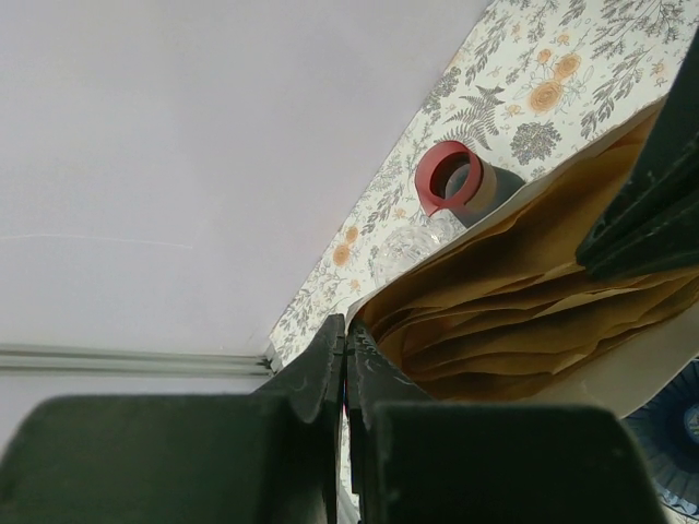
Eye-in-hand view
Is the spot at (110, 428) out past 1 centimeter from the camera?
yep
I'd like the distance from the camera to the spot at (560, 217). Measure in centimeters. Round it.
14 centimeters, roughly.
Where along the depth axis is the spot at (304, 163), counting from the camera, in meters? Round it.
0.64 meters, roughly.
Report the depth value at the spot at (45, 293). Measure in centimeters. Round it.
It's 56 centimeters away.
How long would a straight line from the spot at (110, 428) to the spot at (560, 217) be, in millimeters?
Somewhere around 144 millimeters.
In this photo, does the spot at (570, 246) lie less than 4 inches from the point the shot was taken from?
nope
